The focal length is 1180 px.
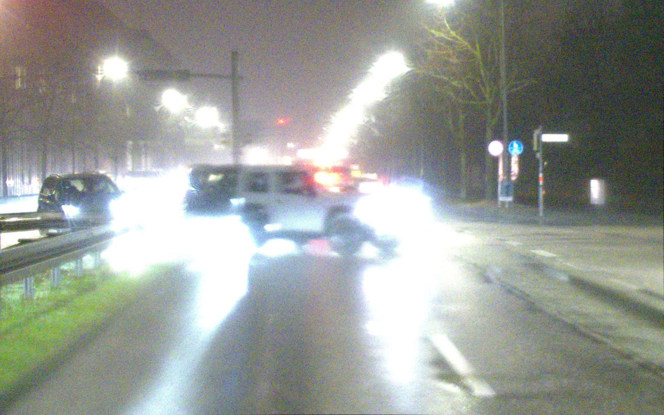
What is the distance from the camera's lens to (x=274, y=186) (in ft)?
76.7

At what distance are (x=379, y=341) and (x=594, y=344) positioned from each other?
79.3 inches

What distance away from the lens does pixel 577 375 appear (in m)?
9.44

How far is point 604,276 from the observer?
58.4 feet

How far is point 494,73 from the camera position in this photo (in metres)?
58.2

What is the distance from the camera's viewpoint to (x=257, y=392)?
28.1 feet

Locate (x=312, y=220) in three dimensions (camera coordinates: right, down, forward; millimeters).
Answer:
(-327, 329, 22761)

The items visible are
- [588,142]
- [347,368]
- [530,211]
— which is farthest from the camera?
[530,211]

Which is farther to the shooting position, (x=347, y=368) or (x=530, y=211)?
(x=530, y=211)

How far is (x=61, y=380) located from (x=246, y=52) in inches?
1464

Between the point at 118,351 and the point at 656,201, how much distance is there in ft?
157

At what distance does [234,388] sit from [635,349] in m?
4.12

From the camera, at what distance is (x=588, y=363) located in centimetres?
1016

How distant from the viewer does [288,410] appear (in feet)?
26.1

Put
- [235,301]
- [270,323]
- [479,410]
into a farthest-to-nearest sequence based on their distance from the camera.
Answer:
1. [235,301]
2. [270,323]
3. [479,410]

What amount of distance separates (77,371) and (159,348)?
137 centimetres

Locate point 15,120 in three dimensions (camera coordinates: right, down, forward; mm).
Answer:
(-17868, -4672, 67450)

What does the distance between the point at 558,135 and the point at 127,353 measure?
3719cm

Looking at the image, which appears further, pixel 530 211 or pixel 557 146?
pixel 530 211

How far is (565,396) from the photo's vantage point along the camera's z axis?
336 inches

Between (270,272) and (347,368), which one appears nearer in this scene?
(347,368)

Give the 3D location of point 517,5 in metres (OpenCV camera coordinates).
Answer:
(8.90, -9.33, 56.11)

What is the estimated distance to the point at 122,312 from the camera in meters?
12.3
